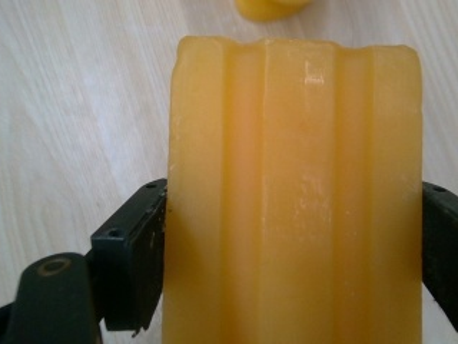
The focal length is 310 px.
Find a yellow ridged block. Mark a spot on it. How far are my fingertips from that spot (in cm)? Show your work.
Where the fingertips would meet: pixel (283, 190), depth ≈ 11.2 cm
Yellow ridged block: pixel (294, 252), depth ≈ 7.9 cm
Ahead = object depth − fingertip depth = 7.9 − 11.2 = -3.3 cm
Right of the fingertips ≈ 0.0 cm
Down from the fingertips ≈ 1.4 cm
Distance = √(ahead² + right² + down²) = √((-3.3)² + 0.0² + 1.4²) = 3.6 cm
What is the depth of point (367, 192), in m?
0.081
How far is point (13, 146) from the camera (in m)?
0.160
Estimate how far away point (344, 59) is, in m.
0.084
